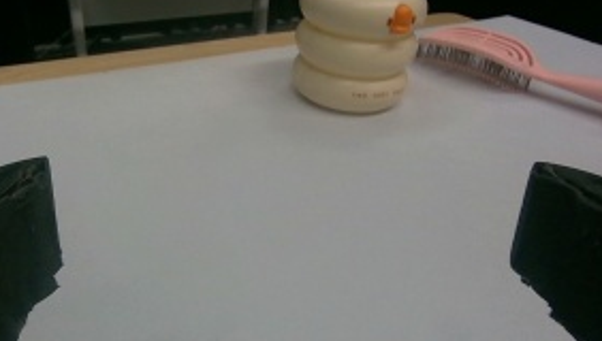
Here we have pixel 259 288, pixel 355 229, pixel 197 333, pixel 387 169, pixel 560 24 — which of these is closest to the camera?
pixel 197 333

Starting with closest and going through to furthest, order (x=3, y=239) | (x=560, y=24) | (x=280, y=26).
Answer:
(x=3, y=239)
(x=560, y=24)
(x=280, y=26)

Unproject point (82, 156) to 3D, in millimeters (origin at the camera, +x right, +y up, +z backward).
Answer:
(-152, 10, -305)

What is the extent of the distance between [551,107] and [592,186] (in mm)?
425

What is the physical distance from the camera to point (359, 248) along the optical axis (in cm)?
26.8

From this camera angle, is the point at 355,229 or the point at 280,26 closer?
the point at 355,229

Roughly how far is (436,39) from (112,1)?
1.454 meters

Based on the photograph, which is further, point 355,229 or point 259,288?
point 355,229

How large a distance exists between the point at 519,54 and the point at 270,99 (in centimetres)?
26.3

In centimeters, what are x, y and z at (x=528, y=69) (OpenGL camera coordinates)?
(21.5, 9.8, -47.1)

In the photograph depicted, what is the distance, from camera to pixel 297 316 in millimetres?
223

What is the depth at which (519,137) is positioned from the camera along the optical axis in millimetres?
405

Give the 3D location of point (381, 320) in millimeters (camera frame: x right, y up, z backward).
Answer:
(37, -71, -228)

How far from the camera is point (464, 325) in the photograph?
23.4cm

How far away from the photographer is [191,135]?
1.135 ft

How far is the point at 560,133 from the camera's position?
16.46 inches

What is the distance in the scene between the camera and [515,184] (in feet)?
1.129

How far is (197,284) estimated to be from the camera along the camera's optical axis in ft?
0.752

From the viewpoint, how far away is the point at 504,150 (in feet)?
1.259

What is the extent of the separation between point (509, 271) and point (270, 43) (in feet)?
1.337

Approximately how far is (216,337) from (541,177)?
161 mm

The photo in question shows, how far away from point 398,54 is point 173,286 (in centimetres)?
25.6
